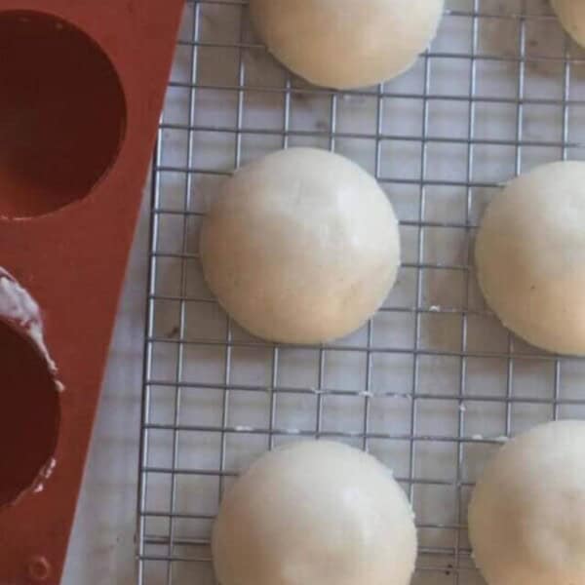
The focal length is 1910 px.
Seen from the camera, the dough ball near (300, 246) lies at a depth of 0.642 m.
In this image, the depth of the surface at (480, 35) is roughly 0.683 m.
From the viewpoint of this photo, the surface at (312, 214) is 0.644 m away.
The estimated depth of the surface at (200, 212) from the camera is 0.671 m.
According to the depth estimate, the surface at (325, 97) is 0.679 m from the camera.
